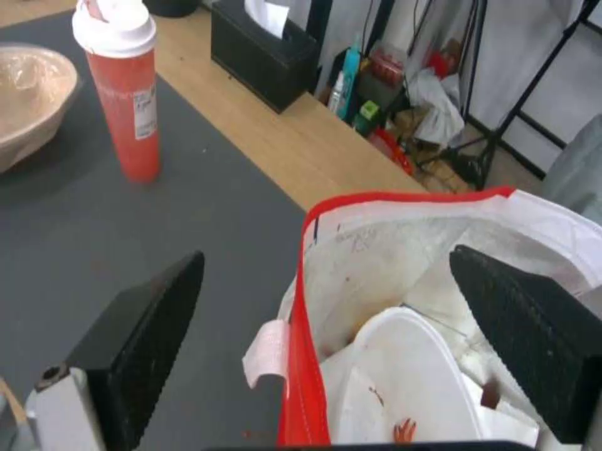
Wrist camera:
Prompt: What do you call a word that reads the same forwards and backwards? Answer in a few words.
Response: A palindrome

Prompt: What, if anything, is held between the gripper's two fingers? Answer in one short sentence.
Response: The gripper isn't holding anything.

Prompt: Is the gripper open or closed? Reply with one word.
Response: Open

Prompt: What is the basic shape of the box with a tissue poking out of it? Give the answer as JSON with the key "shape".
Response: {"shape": "rectangular"}

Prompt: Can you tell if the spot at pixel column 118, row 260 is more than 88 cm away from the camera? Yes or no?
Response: No.

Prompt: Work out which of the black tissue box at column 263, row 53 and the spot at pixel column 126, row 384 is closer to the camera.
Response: The spot at pixel column 126, row 384.

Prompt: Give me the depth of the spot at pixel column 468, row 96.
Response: 233.8 cm.

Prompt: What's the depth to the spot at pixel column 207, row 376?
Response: 38.0 cm.

